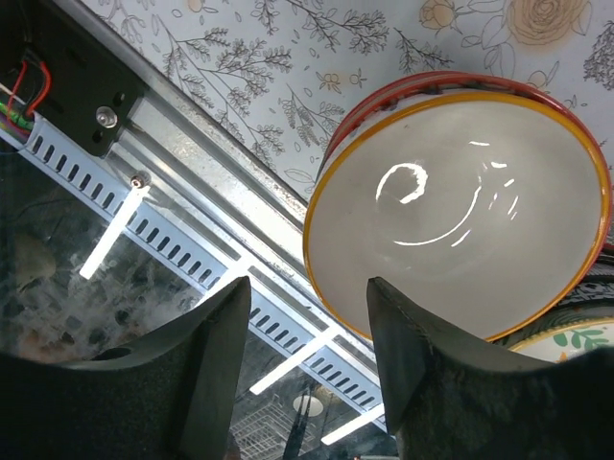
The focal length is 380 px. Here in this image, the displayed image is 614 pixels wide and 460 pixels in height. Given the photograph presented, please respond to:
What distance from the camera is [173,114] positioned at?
265 mm

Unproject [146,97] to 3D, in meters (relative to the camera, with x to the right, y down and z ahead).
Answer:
(-0.115, -0.097, 0.262)

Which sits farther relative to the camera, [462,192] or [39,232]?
[39,232]

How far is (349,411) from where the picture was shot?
0.376 m

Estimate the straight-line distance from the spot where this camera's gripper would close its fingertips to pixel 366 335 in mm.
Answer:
40

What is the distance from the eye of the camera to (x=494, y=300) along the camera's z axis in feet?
0.547

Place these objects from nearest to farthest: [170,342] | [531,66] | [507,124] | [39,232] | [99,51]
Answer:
1. [170,342]
2. [507,124]
3. [531,66]
4. [99,51]
5. [39,232]

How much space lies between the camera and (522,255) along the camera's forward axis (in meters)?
0.164

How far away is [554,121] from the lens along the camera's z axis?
0.392ft

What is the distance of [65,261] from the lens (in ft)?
1.119

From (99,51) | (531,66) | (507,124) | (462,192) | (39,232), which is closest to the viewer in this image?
(507,124)

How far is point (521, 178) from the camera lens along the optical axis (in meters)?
0.158

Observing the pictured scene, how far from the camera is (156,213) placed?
0.303m

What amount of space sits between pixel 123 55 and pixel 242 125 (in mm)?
91

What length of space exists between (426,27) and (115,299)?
0.340m

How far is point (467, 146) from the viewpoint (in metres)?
0.149

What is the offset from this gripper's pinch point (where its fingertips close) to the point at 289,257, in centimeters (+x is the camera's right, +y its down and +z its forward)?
(-1.6, 0.0, 15.5)

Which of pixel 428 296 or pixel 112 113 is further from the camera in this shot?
pixel 112 113

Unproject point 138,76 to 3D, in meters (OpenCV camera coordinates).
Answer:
(-0.118, -0.109, 0.255)

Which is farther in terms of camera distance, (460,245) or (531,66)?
(531,66)

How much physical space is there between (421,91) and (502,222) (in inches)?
2.98

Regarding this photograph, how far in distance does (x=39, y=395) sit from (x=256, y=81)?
0.239 metres

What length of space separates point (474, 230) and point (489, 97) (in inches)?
3.04

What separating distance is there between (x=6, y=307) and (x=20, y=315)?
0.052 feet

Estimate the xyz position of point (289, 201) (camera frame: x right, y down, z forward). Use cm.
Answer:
(-1.6, -2.5, 28.2)

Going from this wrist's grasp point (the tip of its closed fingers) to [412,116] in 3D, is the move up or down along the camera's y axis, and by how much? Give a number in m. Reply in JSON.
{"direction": "up", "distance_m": 0.057}

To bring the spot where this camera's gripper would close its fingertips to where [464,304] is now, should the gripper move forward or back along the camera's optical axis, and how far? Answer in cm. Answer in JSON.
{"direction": "forward", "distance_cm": 2.4}
